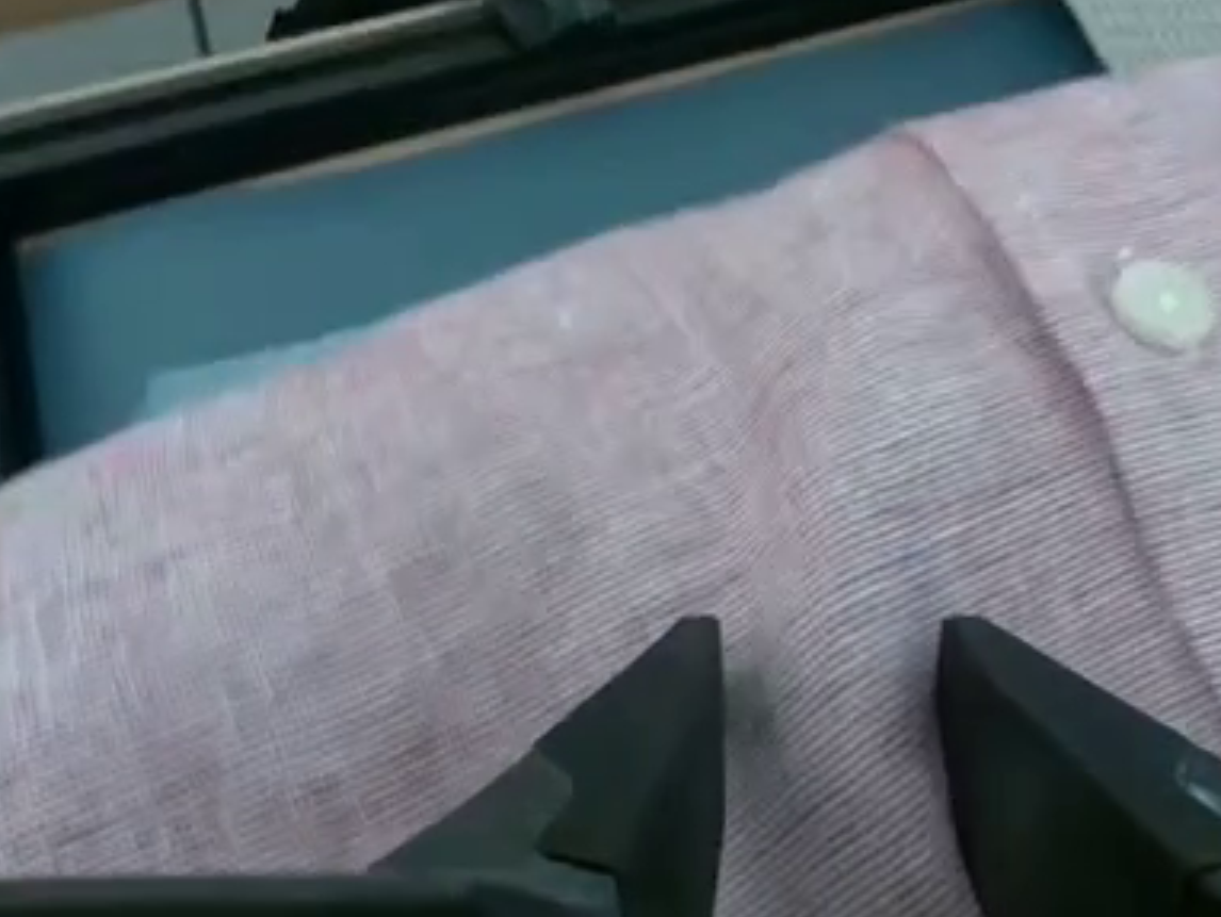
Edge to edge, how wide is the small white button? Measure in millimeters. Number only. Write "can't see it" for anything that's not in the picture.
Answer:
14
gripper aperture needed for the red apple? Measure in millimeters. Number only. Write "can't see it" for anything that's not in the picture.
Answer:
can't see it
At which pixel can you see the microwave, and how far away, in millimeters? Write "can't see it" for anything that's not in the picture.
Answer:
can't see it
